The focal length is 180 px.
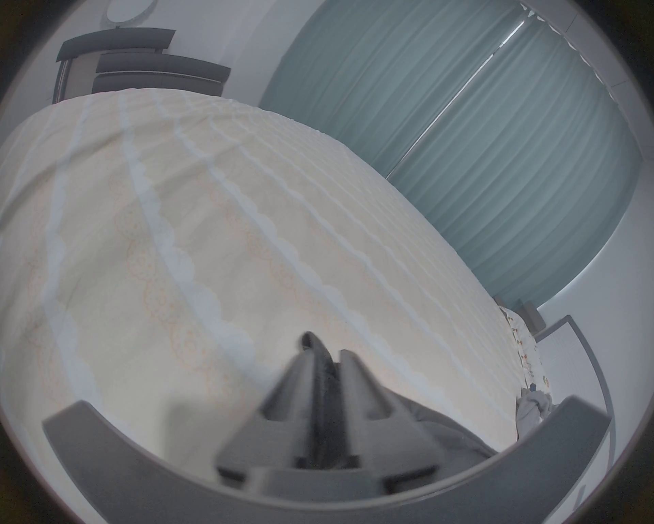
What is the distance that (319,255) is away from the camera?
0.534 ft

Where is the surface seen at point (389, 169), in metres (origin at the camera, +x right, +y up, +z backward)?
(0.483, 0.710, -1.213)

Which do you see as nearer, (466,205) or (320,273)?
(320,273)

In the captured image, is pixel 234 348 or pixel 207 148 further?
pixel 207 148

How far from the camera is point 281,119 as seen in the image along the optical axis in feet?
1.765

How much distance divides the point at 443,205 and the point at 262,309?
1426 millimetres

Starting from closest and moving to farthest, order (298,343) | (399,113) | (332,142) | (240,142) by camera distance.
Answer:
(298,343) < (240,142) < (332,142) < (399,113)

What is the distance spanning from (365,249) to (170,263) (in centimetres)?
19.9

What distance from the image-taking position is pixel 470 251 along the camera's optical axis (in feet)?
3.678

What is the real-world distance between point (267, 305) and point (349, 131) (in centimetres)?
158.5

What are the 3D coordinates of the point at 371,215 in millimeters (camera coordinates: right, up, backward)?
(85, 89, -326)

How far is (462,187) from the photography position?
1002mm

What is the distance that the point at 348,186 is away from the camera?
371mm

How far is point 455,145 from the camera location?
91.4cm

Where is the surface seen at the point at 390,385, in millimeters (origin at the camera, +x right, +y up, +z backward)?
(49, -93, -113)

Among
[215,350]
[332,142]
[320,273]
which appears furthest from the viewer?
[332,142]

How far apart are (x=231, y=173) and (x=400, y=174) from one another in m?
1.344

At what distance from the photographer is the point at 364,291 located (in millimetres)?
167

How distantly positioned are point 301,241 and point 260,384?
0.387 feet

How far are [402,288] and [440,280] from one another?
195 millimetres

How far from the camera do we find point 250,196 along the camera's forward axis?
15.8 centimetres

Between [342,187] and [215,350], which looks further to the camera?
[342,187]

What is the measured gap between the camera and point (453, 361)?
182 mm
